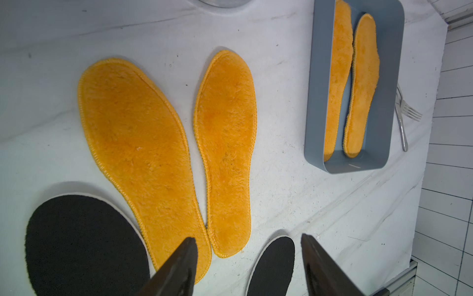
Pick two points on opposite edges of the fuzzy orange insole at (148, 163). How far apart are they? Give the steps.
Physical span ≈ 24.1 cm
Edges: (99, 61), (203, 276)
Apparent span = √((203 − 99)² + (276 − 61)²) = 239 px
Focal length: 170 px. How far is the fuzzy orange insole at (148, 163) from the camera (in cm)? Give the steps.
Depth = focal length × physical span / apparent span = 170 × 24.1 / 239 = 17.1 cm
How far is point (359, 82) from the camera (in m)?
0.29
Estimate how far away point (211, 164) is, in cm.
19.4
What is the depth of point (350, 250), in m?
0.37
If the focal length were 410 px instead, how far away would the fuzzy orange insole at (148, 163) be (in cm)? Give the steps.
Depth = focal length × physical span / apparent span = 410 × 24.1 / 239 = 41.3 cm
